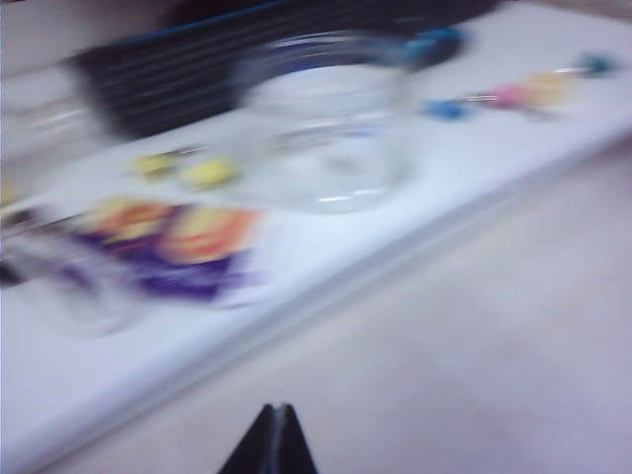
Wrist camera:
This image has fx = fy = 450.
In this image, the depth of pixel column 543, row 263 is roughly 287 millimeters.
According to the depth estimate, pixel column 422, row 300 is 273 millimeters from the camera.
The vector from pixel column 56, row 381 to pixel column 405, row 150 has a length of 229 millimeters.
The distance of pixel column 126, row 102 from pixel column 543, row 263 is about 317 millimeters.
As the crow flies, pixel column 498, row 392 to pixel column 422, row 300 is 68 millimeters.
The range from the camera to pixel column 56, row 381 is 184 millimeters.
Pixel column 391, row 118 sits 330 millimeters from the camera.
